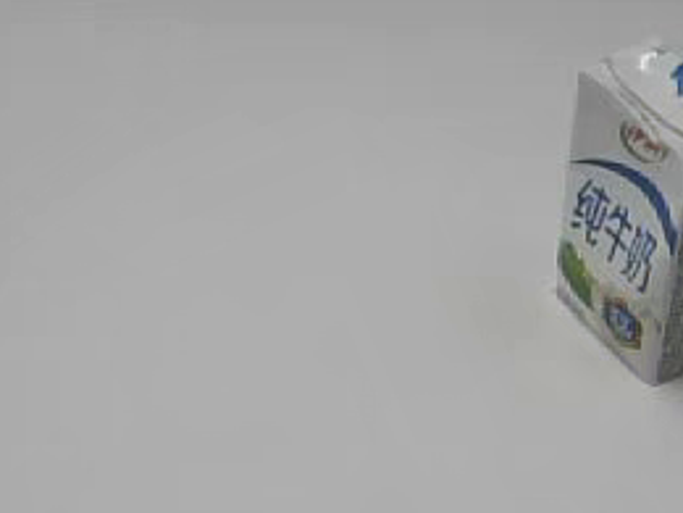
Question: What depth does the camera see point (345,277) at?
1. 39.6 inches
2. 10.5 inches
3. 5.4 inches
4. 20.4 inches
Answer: 4. 20.4 inches

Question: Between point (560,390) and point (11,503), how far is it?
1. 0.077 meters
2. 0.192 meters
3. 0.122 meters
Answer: 2. 0.192 meters

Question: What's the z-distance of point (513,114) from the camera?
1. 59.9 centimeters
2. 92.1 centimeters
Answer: 1. 59.9 centimeters

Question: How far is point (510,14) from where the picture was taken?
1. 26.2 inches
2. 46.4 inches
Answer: 1. 26.2 inches

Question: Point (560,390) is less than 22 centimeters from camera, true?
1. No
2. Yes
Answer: 1. No

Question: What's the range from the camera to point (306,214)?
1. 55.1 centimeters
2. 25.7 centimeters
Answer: 1. 55.1 centimeters

